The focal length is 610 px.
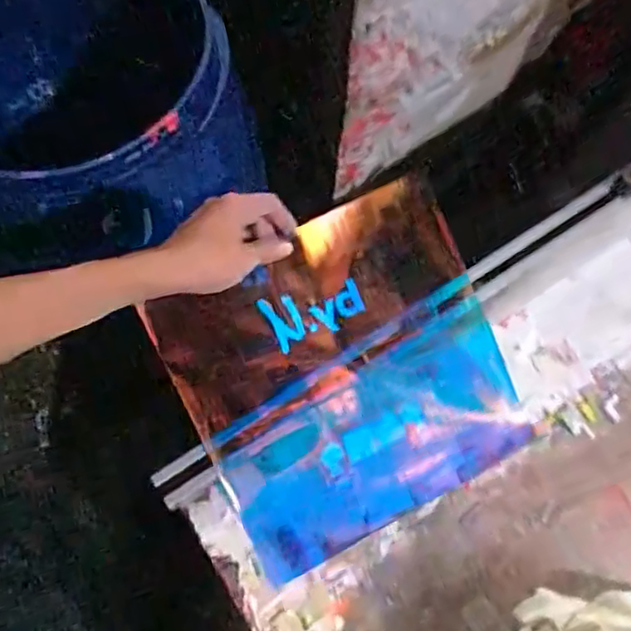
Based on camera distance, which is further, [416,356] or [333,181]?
[333,181]

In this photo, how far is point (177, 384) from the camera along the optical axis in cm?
57.0

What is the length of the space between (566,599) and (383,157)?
68.1 cm

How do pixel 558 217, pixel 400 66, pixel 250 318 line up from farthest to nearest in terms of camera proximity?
pixel 400 66 → pixel 558 217 → pixel 250 318

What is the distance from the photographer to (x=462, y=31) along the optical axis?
0.842 m

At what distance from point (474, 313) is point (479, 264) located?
0.052 metres

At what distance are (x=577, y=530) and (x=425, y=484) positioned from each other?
14.8 cm

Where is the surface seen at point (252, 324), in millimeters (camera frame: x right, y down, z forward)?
(-59, 8, 575)

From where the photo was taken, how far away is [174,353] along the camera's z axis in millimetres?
559

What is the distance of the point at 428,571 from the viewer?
0.575 meters

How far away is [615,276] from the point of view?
673 mm

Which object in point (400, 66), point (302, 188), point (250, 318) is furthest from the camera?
point (302, 188)

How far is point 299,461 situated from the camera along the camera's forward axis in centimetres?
59.9

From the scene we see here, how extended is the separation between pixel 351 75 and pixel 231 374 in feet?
1.324

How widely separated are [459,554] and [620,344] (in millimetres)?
284

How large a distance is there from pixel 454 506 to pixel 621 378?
22.7 cm

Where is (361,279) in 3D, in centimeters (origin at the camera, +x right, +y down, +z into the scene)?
(4.6, -3.6, 60.1)

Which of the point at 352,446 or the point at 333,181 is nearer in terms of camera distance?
the point at 352,446

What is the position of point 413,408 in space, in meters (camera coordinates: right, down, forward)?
(0.099, 0.095, 0.617)

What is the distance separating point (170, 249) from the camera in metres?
0.488

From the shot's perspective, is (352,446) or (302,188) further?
(302,188)

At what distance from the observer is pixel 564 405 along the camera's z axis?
0.634m

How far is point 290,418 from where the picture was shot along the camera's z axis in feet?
1.968
